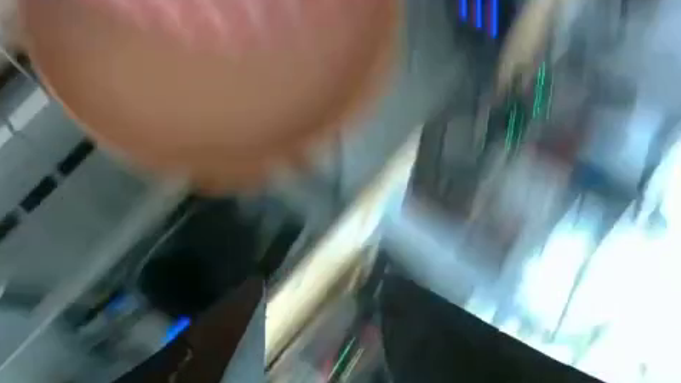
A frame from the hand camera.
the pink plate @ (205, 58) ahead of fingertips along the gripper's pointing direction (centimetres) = 15
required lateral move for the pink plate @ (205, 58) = left
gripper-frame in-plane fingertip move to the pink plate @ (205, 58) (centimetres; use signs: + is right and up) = (-5, 5)
